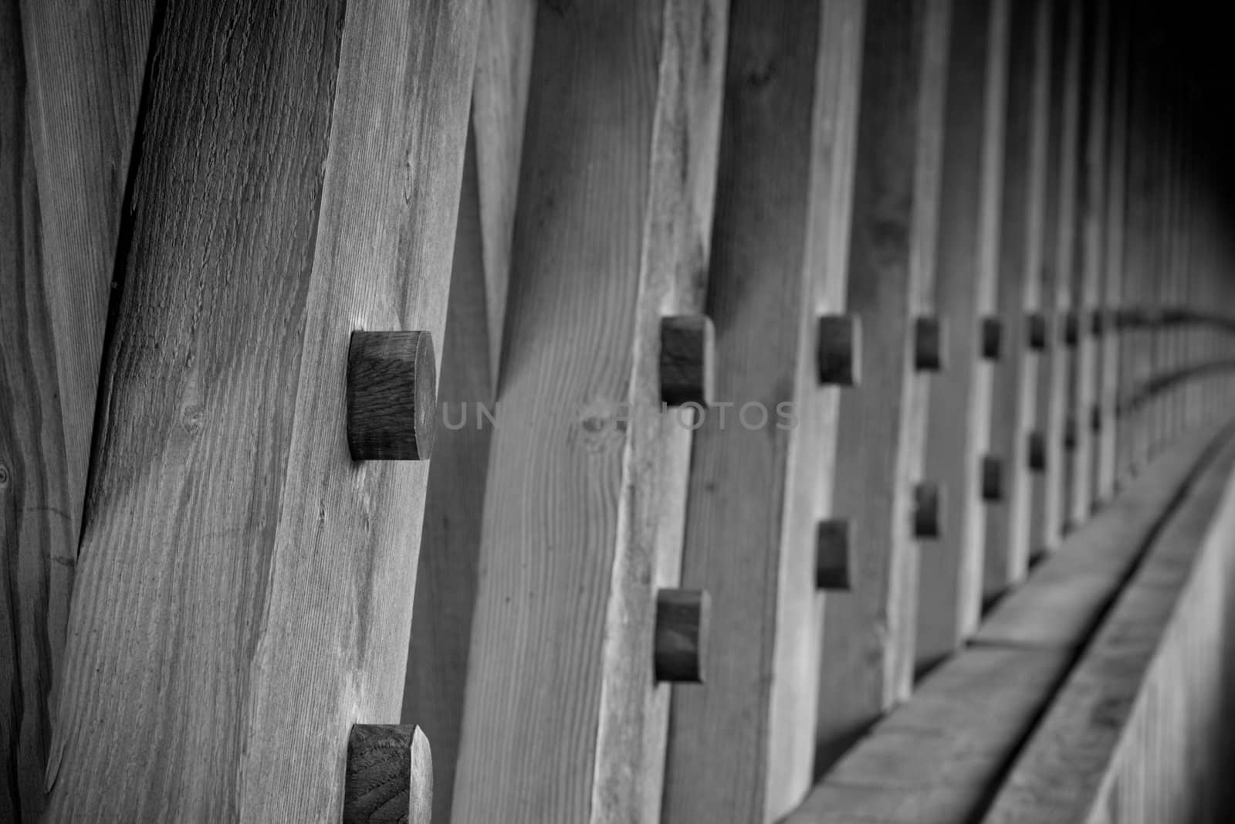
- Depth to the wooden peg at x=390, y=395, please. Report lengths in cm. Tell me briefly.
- The wooden peg at x=390, y=395 appears at a camera distance of 82.7 cm.
